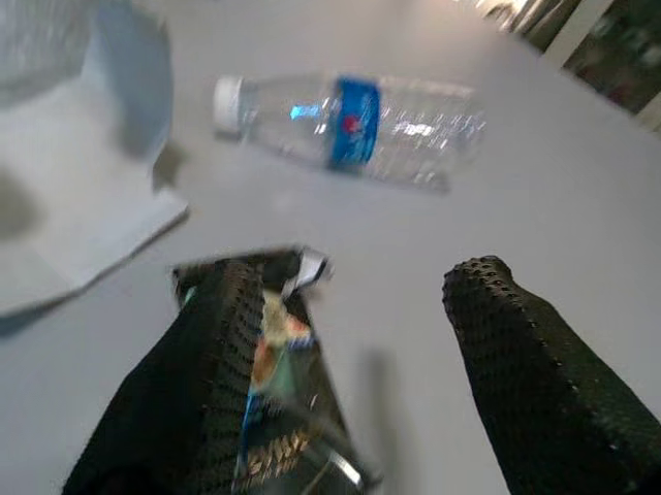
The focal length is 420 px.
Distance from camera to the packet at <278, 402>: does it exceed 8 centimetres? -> yes
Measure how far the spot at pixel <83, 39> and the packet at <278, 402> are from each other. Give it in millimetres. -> Roughly 195 millimetres.
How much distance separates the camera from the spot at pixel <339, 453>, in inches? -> I'd say 6 inches.
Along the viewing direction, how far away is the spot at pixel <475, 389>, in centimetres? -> I'd say 9 centimetres.
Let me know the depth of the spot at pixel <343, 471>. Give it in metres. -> 0.14 metres from the camera.
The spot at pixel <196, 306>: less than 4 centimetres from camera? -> no
